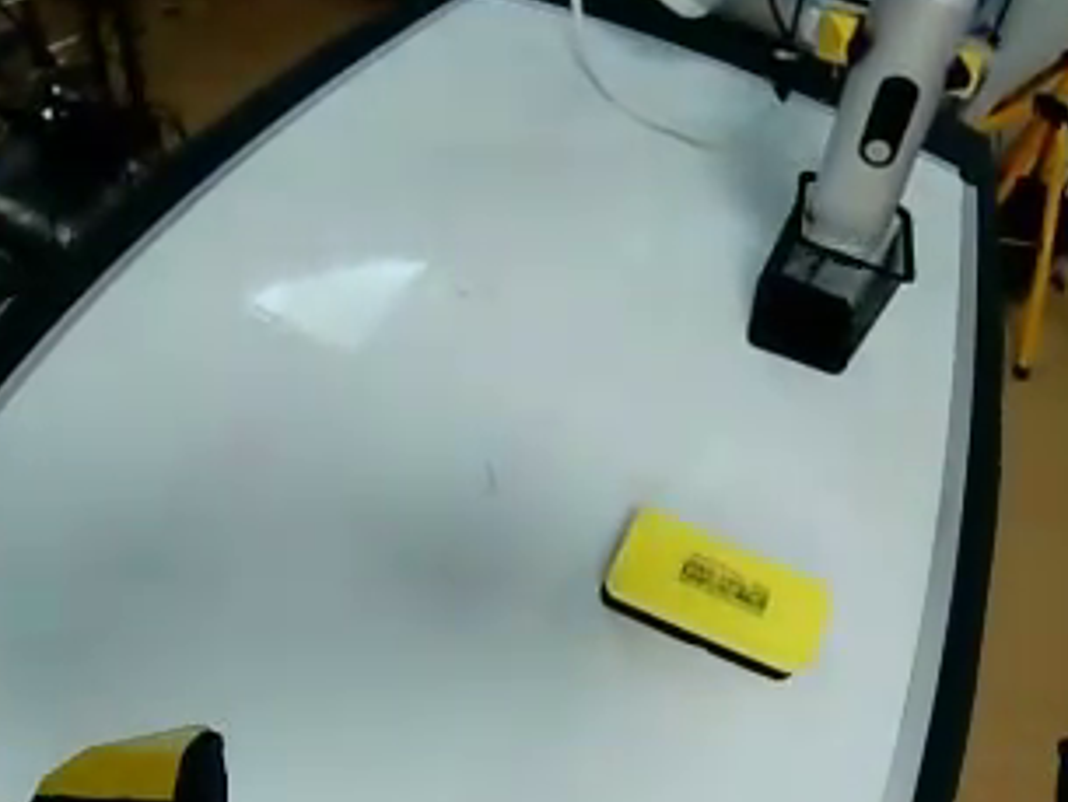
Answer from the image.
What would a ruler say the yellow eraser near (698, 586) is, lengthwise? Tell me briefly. 11.1 cm.
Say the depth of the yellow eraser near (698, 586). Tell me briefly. I'd estimate 35.2 cm.
